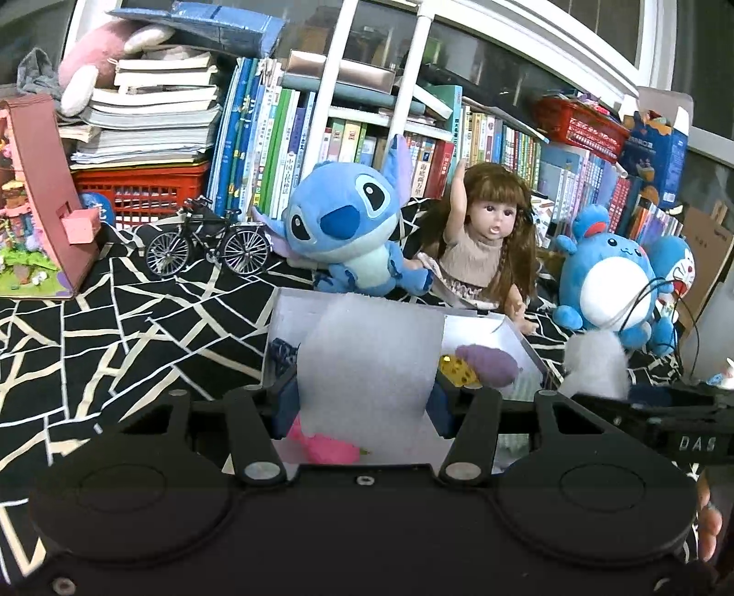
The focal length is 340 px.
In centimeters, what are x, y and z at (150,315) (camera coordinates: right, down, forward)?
(-23.1, 2.8, 31.7)

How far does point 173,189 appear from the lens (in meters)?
0.392

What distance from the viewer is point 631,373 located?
1.383 feet

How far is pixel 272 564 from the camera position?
37mm

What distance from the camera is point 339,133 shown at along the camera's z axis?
0.465 m

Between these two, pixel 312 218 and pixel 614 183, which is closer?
pixel 312 218

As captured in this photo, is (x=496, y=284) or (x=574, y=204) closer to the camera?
(x=496, y=284)

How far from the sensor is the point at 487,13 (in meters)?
0.518

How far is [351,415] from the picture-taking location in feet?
0.421

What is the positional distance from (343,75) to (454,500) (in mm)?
517

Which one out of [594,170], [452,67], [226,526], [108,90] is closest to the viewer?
[226,526]

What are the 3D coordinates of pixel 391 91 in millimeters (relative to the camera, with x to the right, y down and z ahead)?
(40, -296, 451)

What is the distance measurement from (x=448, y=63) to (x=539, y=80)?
0.243 meters

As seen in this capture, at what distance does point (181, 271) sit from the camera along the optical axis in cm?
41.4

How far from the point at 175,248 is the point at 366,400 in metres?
0.373

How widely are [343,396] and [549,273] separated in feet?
1.905

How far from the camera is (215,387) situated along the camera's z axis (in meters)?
0.263

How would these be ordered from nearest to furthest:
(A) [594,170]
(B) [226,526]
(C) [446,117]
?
(B) [226,526], (C) [446,117], (A) [594,170]

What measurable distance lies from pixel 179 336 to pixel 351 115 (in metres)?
0.364

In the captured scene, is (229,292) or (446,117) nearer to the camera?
(229,292)

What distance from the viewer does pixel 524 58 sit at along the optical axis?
589 mm

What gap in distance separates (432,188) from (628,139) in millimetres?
537

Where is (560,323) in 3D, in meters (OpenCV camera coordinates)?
(0.333, 0.058, 0.512)
